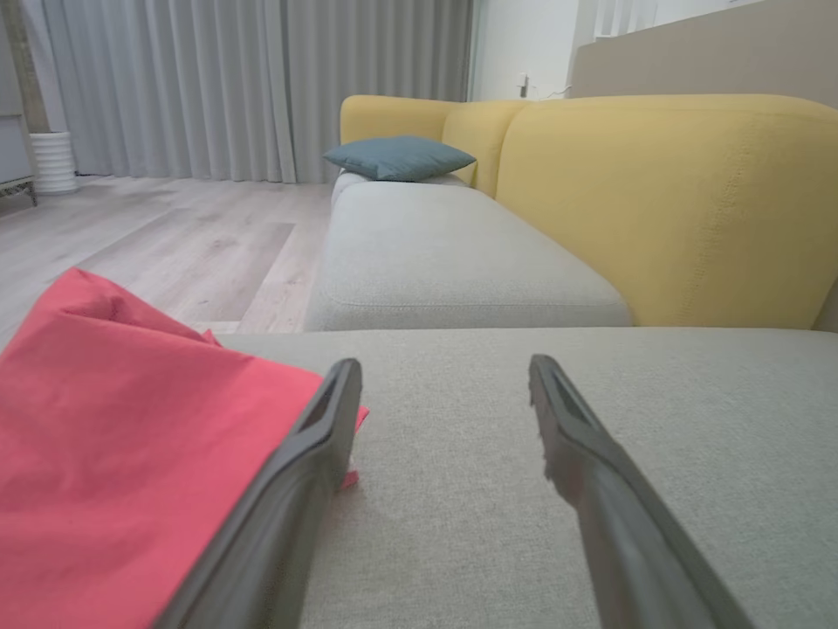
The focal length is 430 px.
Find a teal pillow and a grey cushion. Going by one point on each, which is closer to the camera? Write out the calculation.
Teal pillow: at (405, 158), depth ≈ 167.0 cm
Grey cushion: at (813, 446), depth ≈ 34.2 cm
Comparison: 34.2 < 167.0
Closer to the camera: grey cushion
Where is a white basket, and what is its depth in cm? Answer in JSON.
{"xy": [56, 182], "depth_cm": 256.4}
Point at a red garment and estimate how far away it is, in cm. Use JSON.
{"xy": [79, 461], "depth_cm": 20.0}
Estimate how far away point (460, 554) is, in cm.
24.4
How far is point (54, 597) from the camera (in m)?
0.162
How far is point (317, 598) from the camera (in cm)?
21.2
